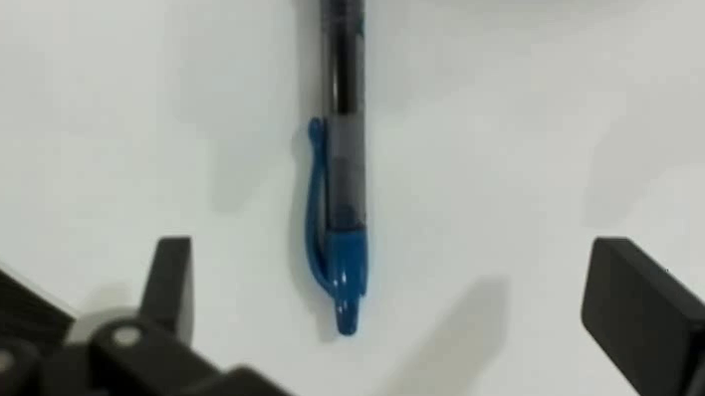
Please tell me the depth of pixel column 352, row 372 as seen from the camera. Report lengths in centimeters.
Depth: 20.1 centimeters.
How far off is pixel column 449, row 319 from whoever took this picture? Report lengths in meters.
Pixel column 449, row 319 sits about 0.200 meters away.
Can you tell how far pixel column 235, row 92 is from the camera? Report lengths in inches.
6.8 inches or so.
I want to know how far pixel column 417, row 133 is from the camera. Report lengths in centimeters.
Estimated at 18.2 centimeters.
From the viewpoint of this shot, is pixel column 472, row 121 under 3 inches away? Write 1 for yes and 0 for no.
0
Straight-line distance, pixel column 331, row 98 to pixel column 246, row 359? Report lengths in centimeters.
~7.5 centimeters
